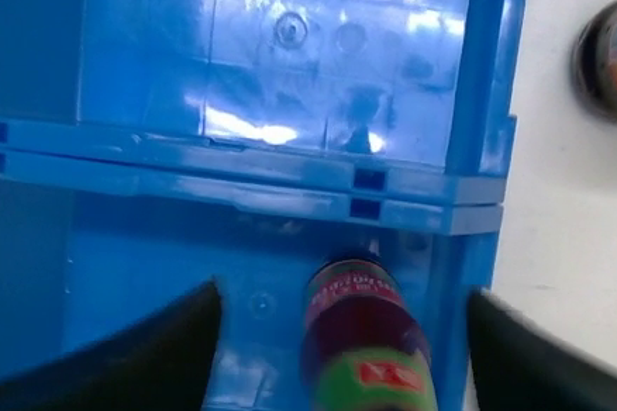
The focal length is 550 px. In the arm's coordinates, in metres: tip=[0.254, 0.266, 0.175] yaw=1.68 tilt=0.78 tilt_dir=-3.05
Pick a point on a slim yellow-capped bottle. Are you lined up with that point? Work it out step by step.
Slim yellow-capped bottle: pixel (368, 376)
Where the gripper would land if lowered straight down: (352, 233)
Error right in the picture ≈ 0.007 m
Error up in the picture ≈ -0.025 m
Picture right, in the arm's axes = (cos(yaw), sin(yaw)) = (cos(1.68), sin(1.68)) = (-0.109, 0.994)
Picture up, in the arm's axes = (-sin(yaw), cos(yaw)) = (-0.994, -0.109)
Move = error right × picture right + error up × picture up = 0.007 × (-0.109, 0.994) + (-0.025) × (-0.994, -0.109) = (0.024, 0.010) m
New position = tip + move = (0.254, 0.266) + (0.024, 0.010) = (0.278, 0.276) m
Length of the move = √(0.024² + 0.010²) = 0.026 m
Lined up (within 0.02 m)? 0.026 ≥ 0.02, so no
